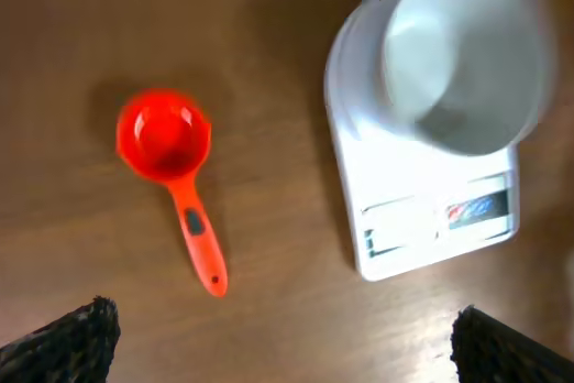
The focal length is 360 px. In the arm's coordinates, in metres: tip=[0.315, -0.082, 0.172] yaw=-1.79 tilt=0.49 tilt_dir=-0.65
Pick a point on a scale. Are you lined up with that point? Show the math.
Scale: at (422, 215)
Where the gripper would land: (238, 236)
Error right in the image ≈ 0.150 m
Error up in the image ≈ 0.018 m
Image right, in the arm's axes = (cos(yaw), sin(yaw)) = (cos(-1.79), sin(-1.79)) = (-0.217, -0.976)
Image up, in the arm's axes = (-sin(yaw), cos(yaw)) = (0.976, -0.217)
Move = error right × image right + error up × image up = 0.150 × (-0.217, -0.976) + 0.018 × (0.976, -0.217) = (-0.015, -0.150) m
Goal = tip + move = (0.315, -0.082) + (-0.015, -0.150) = (0.300, -0.232) m
Length of the move = √((-0.015)² + (-0.150)²) = 0.151 m
Lined up (within 0.02 m)? 0.151 ≥ 0.02, so no
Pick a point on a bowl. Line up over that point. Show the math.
Bowl: at (467, 72)
Where the gripper would land: (238, 236)
Error right in the image ≈ 0.171 m
Error up in the image ≈ 0.130 m
Image right, in the arm's axes = (cos(yaw), sin(yaw)) = (cos(-1.79), sin(-1.79)) = (-0.217, -0.976)
Image up, in the arm's axes = (-sin(yaw), cos(yaw)) = (0.976, -0.217)
Move = error right × image right + error up × image up = 0.171 × (-0.217, -0.976) + 0.130 × (0.976, -0.217) = (0.090, -0.195) m
Goal = tip + move = (0.315, -0.082) + (0.090, -0.195) = (0.405, -0.277) m
Length of the move = √(0.090² + (-0.195)²) = 0.215 m
Lined up before the move (within 0.02 m)? 0.215 ≥ 0.02, so no
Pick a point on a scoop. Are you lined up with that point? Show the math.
Scoop: at (168, 139)
Where the gripper would land: (238, 236)
Error right in the image ≈ -0.052 m
Error up in the image ≈ 0.072 m
Image right, in the arm's axes = (cos(yaw), sin(yaw)) = (cos(-1.79), sin(-1.79)) = (-0.217, -0.976)
Image up, in the arm's axes = (-sin(yaw), cos(yaw)) = (0.976, -0.217)
Move = error right × image right + error up × image up = -0.052 × (-0.217, -0.976) + 0.072 × (0.976, -0.217) = (0.082, 0.035) m
Goal = tip + move = (0.315, -0.082) + (0.082, 0.035) = (0.397, -0.047) m
Length of the move = √(0.082² + 0.035²) = 0.089 m
Lined up (within 0.02 m)? 0.089 ≥ 0.02, so no
